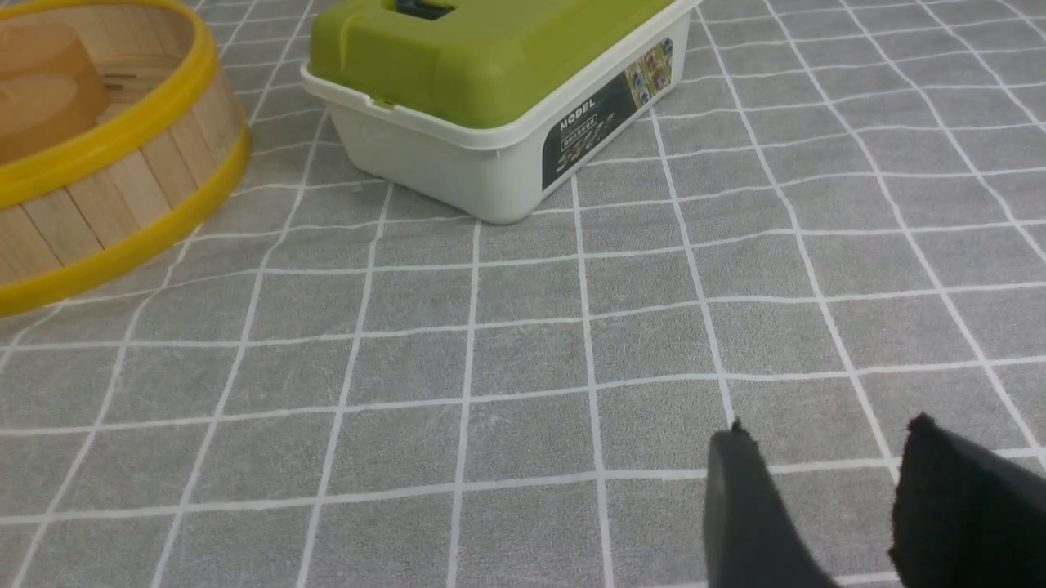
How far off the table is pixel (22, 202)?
Its height is 0.058 meters.

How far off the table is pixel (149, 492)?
Its height is 0.000 meters.

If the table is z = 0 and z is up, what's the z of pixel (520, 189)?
It's 0.021 meters up.

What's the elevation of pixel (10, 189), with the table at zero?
Its height is 0.065 meters.

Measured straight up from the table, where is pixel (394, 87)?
It's 0.066 meters up.

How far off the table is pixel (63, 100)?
It's 0.064 meters up.

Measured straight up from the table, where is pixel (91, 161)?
Its height is 0.061 meters.

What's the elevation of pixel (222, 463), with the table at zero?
Its height is 0.000 meters.

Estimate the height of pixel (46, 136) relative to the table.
Its height is 0.056 meters.

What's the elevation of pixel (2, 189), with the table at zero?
Its height is 0.066 meters.

